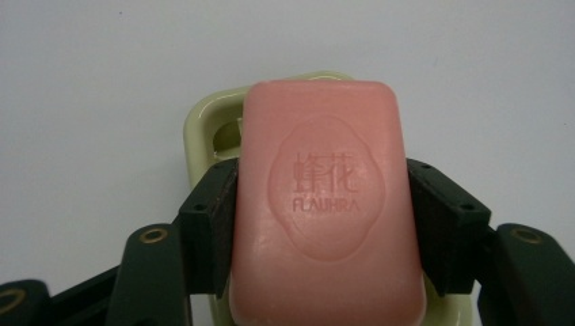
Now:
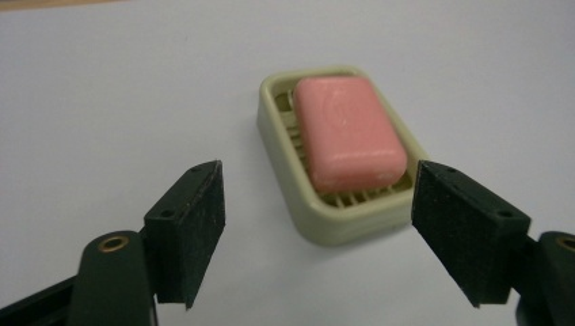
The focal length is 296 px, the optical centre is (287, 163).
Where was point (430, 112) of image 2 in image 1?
[469, 142]
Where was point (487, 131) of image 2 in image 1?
[560, 178]
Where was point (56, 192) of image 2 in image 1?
out of view
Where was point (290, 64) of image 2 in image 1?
[264, 57]
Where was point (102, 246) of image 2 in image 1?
on the gripper
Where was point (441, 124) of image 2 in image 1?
[485, 165]
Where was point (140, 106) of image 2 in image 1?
[34, 134]
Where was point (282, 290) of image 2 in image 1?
out of view
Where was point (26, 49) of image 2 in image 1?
out of view
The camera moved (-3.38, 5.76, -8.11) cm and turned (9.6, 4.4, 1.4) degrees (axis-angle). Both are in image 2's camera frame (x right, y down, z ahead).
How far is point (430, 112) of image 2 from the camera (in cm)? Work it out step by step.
Same point in image 1: (469, 142)
Lens distortion: small
Corrected for the turn = (469, 142) rotated by (-9.6, -4.4, -1.4) degrees = (439, 188)
Shift in y = 188 - 112 = 76 px
Pixels from centre = 188 - 163 = 25 px
Depth = (focal length × move down - pixels from centre × move ahead) / shift = (296 × 5.76 - 25 × (-8.11)) / 76 = (1704.96 - (-202.75)) / 76 = 1907.71 / 76 = 25.1 cm
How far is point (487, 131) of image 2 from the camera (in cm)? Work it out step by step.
Same point in image 1: (560, 178)
Lens distortion: small
Corrected for the turn = (560, 178) rotated by (-9.6, -4.4, -1.4) degrees = (526, 220)
Shift in y = 220 - 131 = 89 px
Pixels from centre = 220 - 163 = 57 px
Depth = (focal length × move down - pixels from centre × move ahead) / shift = (296 × 5.76 - 57 × (-8.11)) / 89 = (1704.96 - (-462.27)) / 89 = 2167.23 / 89 = 24.4 cm
